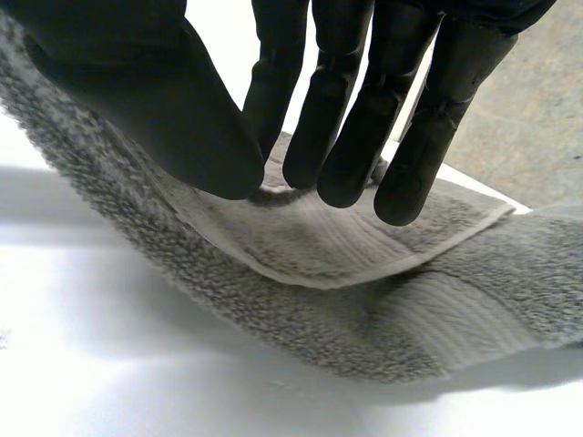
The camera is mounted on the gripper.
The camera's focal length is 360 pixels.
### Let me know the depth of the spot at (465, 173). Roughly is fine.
About 712 mm

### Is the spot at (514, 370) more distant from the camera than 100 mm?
Yep

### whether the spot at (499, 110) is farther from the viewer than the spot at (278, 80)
Yep

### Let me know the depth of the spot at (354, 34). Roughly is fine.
About 123 mm

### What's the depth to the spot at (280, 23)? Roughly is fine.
About 127 mm

